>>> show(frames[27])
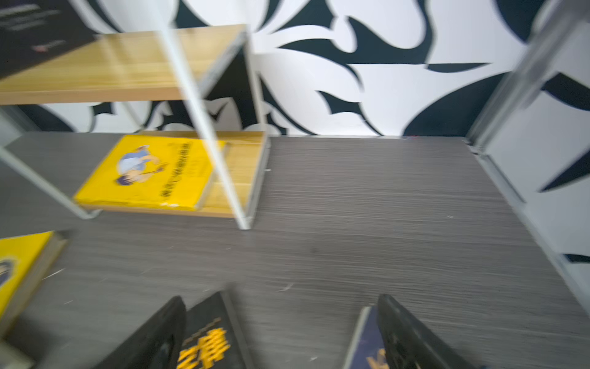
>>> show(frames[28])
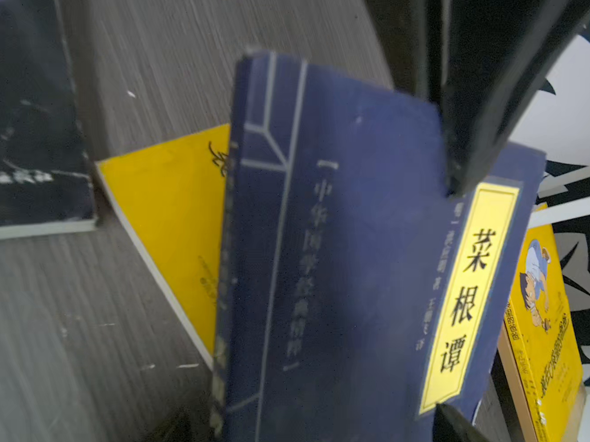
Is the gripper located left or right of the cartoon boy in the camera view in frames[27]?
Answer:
Right.
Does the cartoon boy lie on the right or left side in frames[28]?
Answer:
Right.
